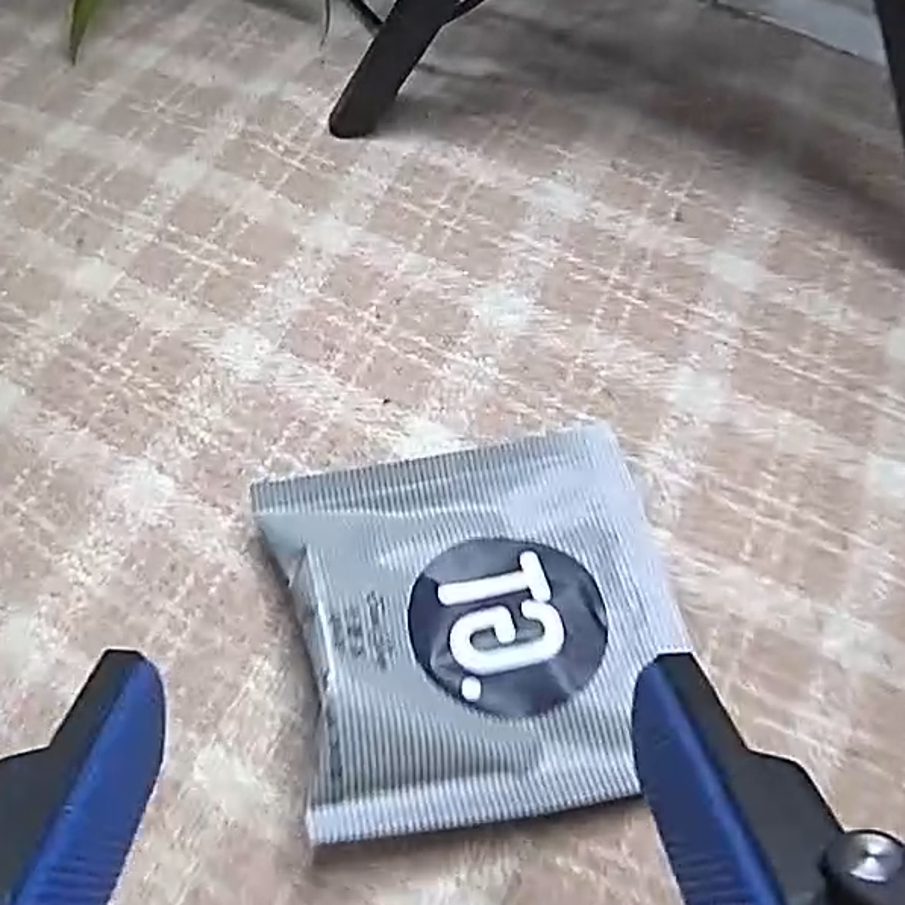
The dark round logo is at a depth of 17.0 centimeters.
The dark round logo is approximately 3.7 centimeters in width.
